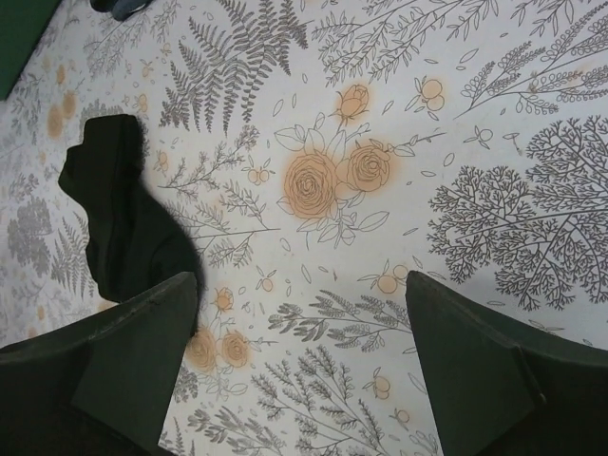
Prompt: Along the viewing direction, how far away is the spot at pixel (x=246, y=306) (millimetres)?
Response: 276 mm

Prompt: I'd like to know which is nearer the camera: the spot at pixel (x=385, y=386) or the spot at pixel (x=434, y=17).
Response: the spot at pixel (x=434, y=17)

Prompt: How much distance separates the camera from the spot at pixel (x=232, y=286) (millimetres)?
Response: 283 mm

Prompt: What's the depth to the spot at pixel (x=466, y=410) (millimetres)?
Response: 93 mm

Prompt: Guess how far the spot at pixel (x=472, y=424) is from the lens. (Unit: millimetres)
Response: 90 mm

